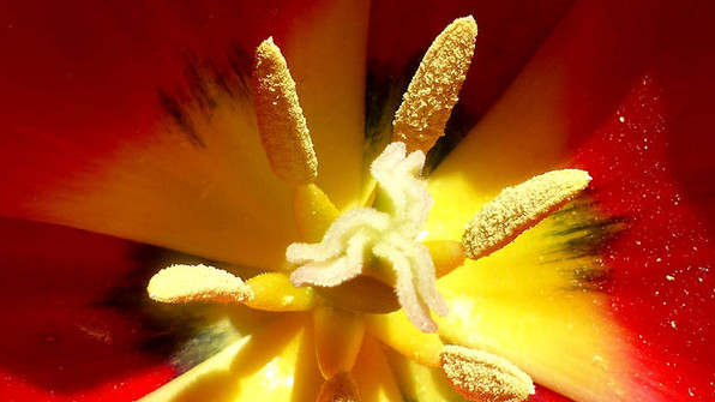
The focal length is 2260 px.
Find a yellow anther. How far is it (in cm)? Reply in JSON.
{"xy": [281, 117], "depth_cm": 18.4}
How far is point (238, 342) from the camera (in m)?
0.191
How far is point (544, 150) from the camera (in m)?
0.198
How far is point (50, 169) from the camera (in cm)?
18.0
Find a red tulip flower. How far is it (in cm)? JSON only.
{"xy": [487, 249], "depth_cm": 18.9}
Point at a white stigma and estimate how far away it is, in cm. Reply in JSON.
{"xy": [380, 239], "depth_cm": 18.4}
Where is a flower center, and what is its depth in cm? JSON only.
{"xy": [376, 251], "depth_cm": 18.4}
